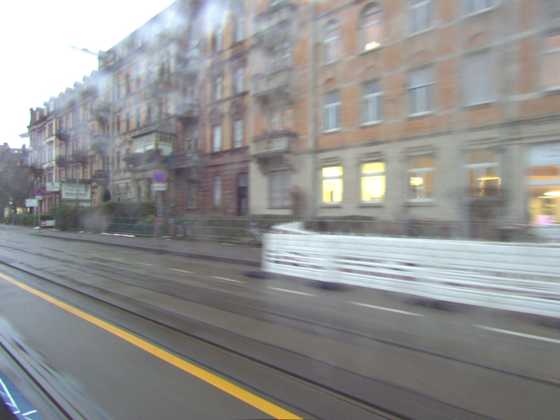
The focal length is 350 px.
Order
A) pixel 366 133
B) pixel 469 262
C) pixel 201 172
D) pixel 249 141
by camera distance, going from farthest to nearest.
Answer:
1. pixel 201 172
2. pixel 249 141
3. pixel 366 133
4. pixel 469 262

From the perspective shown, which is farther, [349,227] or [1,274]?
[349,227]

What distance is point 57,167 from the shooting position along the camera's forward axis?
50045 mm

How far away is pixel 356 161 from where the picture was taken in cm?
1853

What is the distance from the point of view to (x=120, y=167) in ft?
121

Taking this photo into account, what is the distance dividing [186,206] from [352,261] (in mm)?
23563

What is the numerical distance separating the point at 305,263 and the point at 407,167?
31.3ft

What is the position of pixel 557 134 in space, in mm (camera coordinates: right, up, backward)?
(10236, 2696, -12909)

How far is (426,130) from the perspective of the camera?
1616 cm

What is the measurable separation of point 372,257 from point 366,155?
12170 millimetres

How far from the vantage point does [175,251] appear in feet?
46.5

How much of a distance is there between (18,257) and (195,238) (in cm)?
746

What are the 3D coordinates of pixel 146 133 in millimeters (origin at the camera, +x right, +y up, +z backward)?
(-11253, 6242, -29268)

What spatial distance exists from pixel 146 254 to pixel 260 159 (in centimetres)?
1056

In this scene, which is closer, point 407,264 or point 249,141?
point 407,264

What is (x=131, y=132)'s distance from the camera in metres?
35.4

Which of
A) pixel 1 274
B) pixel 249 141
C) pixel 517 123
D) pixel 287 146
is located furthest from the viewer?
pixel 249 141

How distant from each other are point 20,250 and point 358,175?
15.7 meters

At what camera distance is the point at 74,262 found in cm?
1082

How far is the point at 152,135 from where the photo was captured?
28.6 meters

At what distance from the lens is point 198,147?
3098 centimetres

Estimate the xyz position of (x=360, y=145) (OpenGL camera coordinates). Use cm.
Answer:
(421, 331, -1827)

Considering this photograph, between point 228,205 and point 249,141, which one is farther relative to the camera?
point 249,141
